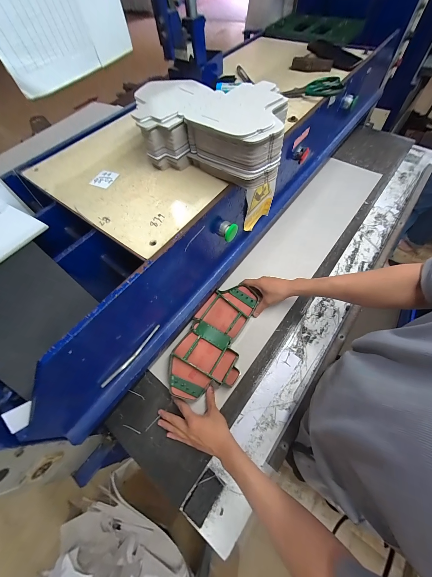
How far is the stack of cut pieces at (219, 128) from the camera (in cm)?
43.3
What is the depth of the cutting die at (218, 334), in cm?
56.6
